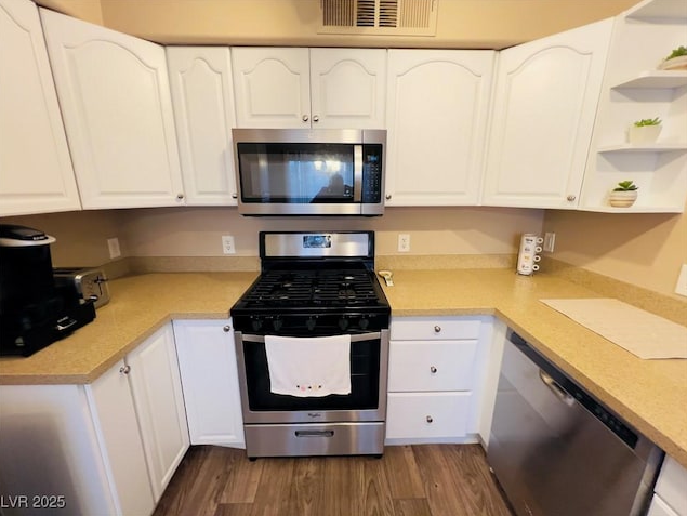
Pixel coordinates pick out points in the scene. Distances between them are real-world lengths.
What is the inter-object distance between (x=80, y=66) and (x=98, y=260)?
1.02 meters

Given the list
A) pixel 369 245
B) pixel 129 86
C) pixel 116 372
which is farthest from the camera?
pixel 369 245

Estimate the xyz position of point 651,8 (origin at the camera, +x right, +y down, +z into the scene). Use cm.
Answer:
(116, -94, 108)

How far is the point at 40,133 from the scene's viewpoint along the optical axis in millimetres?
1097

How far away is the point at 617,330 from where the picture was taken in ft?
3.69

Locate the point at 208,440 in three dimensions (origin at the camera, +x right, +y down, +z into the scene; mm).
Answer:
(-735, 995, 1560)

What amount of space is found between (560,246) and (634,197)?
60 centimetres

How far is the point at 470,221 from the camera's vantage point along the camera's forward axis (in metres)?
1.96

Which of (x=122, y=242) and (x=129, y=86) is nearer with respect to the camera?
(x=129, y=86)

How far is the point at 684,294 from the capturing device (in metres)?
1.18

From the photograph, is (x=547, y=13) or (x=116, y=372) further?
(x=547, y=13)

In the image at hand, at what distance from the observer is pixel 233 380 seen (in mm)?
1455

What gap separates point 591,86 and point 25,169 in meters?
2.27

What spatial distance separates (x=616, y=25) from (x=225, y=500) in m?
2.71

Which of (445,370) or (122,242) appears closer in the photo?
(445,370)

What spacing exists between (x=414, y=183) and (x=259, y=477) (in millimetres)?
1784

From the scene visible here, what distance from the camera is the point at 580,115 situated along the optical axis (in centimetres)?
128

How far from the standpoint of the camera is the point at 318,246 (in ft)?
5.97

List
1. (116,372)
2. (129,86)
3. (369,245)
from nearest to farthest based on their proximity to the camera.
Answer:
(116,372), (129,86), (369,245)

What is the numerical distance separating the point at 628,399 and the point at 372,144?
1294mm

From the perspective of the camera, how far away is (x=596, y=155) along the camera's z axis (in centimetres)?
127

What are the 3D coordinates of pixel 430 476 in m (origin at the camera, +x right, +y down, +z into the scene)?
(0.46, 1.16, 1.53)

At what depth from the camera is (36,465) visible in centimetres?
99
